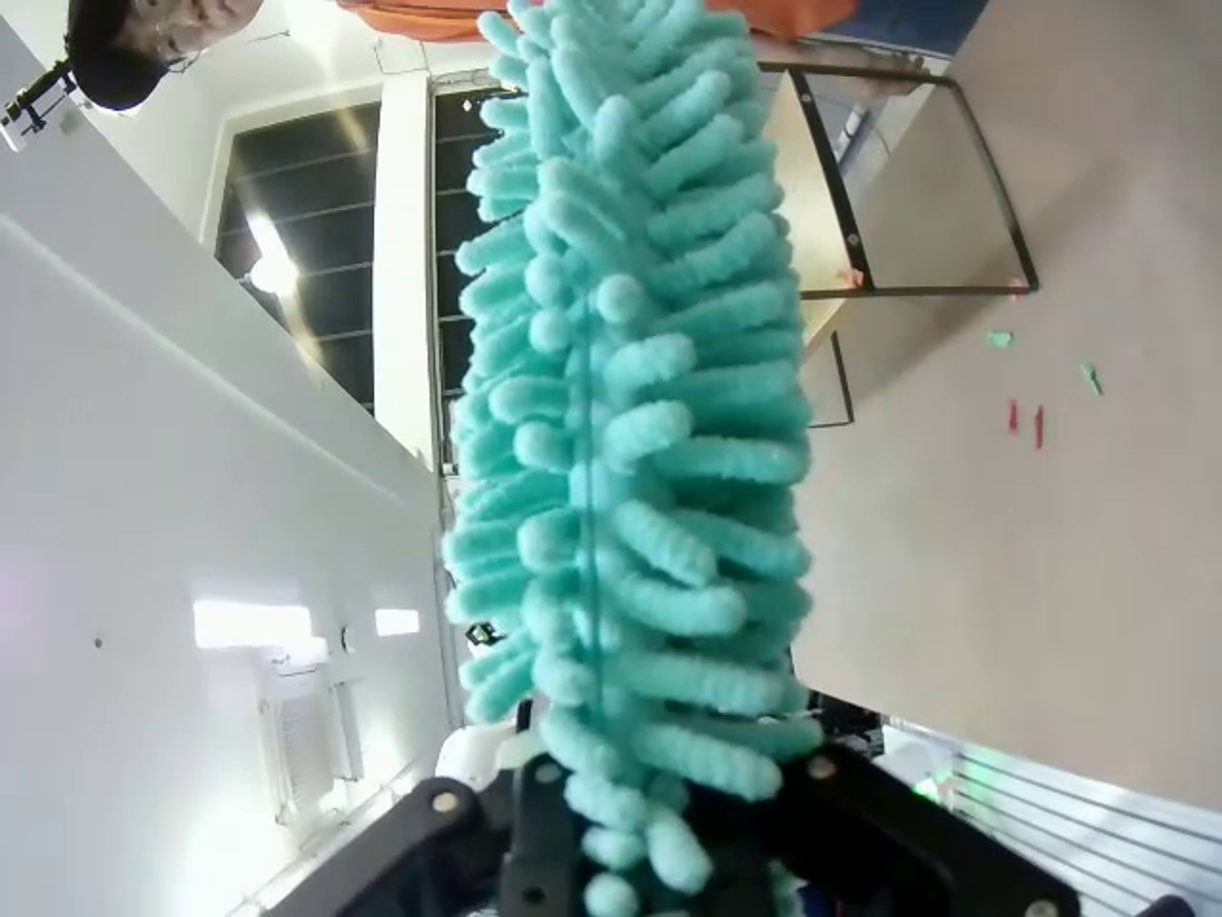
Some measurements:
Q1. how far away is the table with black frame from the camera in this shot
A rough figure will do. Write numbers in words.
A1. forty-four centimetres

